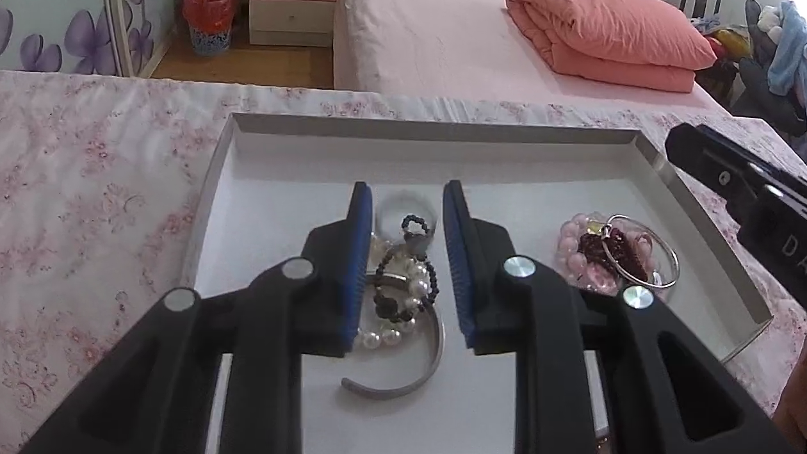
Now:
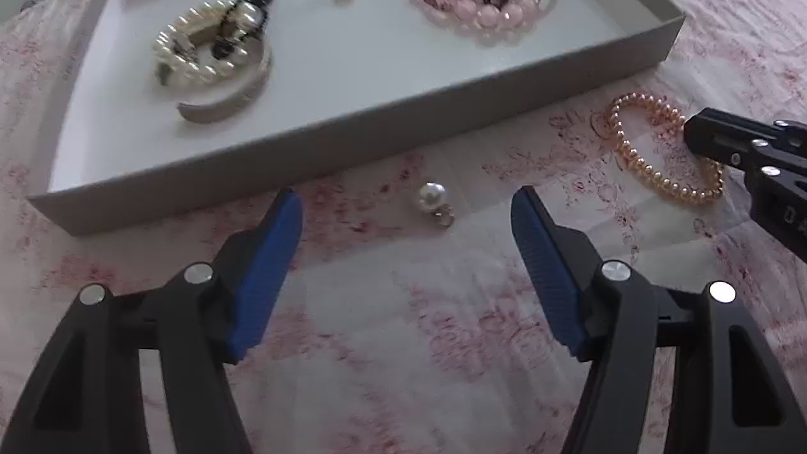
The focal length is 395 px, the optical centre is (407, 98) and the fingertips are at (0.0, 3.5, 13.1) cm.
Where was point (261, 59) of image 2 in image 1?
[437, 347]
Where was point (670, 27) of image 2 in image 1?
[761, 327]
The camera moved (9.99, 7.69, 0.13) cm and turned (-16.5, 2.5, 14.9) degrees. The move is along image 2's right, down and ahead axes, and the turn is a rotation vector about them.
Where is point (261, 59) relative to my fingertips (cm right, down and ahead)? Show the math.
Same point in image 1: (437, 347)
Lens distortion: too large to triangulate
Depth by eye ~ 18.6 cm
Right of the camera ~ -7.3 cm
Down from the camera ~ -1.9 cm
From the fingertips = (right, down, depth) - fingertips = (-7.3, -1.9, 18.6) - (0.0, 3.5, 13.1) = (-7.3, -5.4, 5.5) cm
If I closed now, would that point be between the fingertips? no
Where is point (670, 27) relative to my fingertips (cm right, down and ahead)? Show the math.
Same point in image 1: (761, 327)
Lens distortion: too large to triangulate
Depth by eye ~ 16.9 cm
Right of the camera ~ 13.7 cm
Down from the camera ~ -3.7 cm
From the fingertips = (right, down, depth) - fingertips = (13.7, -3.7, 16.9) - (0.0, 3.5, 13.1) = (13.7, -7.2, 3.8) cm
If I closed now, would that point be between the fingertips? no
